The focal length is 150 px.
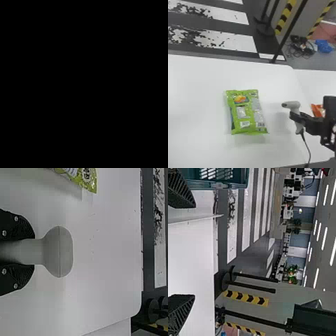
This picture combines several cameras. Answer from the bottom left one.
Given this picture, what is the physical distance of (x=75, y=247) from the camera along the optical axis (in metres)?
0.324

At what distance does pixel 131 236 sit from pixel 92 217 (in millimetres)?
170

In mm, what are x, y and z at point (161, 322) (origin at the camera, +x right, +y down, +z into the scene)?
(1075, 971, 2098)

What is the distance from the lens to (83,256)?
1.111 ft

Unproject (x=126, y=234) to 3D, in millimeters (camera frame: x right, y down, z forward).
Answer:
(124, -52, 446)

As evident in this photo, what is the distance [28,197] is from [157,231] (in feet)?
7.845

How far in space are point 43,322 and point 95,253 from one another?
0.182 metres

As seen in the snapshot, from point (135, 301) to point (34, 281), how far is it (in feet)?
1.098

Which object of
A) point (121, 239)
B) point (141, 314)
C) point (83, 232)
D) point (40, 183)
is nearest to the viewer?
point (40, 183)

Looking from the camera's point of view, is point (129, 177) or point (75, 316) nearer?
point (75, 316)

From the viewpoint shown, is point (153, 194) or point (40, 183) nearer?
point (40, 183)

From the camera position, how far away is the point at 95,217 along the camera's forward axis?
0.366m

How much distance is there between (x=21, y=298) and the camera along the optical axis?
0.822ft

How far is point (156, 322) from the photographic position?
6.859 feet

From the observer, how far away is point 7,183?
23.9cm

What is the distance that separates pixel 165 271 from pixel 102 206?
245.4 cm

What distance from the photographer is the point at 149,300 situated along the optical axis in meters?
2.072

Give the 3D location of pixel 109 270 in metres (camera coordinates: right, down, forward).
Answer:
(0.066, 0.048, 0.394)

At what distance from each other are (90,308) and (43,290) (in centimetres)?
12.9

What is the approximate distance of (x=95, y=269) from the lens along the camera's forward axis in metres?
0.362

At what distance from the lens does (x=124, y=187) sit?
1.476 feet

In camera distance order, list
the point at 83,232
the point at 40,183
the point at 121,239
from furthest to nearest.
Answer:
1. the point at 121,239
2. the point at 83,232
3. the point at 40,183

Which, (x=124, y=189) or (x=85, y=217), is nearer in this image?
(x=85, y=217)
